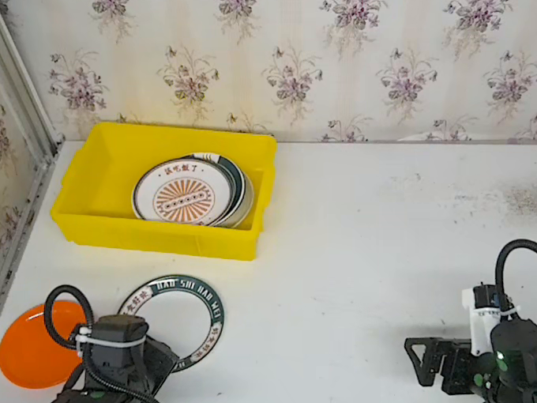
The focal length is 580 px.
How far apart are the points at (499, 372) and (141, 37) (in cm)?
87.9
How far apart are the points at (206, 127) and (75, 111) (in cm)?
27.6
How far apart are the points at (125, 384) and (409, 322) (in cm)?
48.3
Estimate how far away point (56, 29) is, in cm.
110.9
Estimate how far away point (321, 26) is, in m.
1.11
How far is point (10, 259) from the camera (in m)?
1.10
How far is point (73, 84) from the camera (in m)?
1.19
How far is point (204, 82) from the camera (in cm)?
119.0
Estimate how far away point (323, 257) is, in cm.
104.5
